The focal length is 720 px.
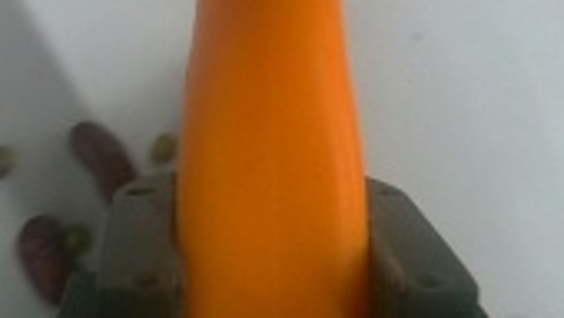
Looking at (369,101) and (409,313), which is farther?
(369,101)

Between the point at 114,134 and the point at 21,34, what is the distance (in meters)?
0.024

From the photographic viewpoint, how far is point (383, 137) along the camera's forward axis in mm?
169

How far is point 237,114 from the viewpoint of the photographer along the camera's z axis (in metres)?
0.071

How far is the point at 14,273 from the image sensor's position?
0.121m

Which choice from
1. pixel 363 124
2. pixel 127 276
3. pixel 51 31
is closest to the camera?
pixel 127 276

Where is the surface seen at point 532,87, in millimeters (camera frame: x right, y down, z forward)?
(63, -18, 196)

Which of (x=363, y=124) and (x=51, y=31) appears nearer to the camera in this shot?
(x=51, y=31)

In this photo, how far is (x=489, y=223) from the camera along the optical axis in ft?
0.607

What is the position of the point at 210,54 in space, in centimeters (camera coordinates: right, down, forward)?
(-0.7, -1.0, 7.3)

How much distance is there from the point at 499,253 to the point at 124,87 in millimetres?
105

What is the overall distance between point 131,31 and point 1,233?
0.148 ft

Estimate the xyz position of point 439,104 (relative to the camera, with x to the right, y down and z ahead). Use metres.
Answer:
(0.037, -0.012, 0.179)

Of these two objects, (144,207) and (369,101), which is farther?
(369,101)

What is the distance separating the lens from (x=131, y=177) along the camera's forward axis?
0.133 meters

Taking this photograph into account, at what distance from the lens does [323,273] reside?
0.233ft

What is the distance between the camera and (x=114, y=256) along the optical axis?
0.071 m

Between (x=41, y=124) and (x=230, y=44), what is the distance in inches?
2.62

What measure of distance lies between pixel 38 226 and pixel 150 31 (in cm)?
4.3

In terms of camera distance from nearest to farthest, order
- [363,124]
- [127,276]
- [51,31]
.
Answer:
[127,276] < [51,31] < [363,124]

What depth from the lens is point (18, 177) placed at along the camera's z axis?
123mm

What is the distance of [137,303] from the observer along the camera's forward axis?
0.212 feet
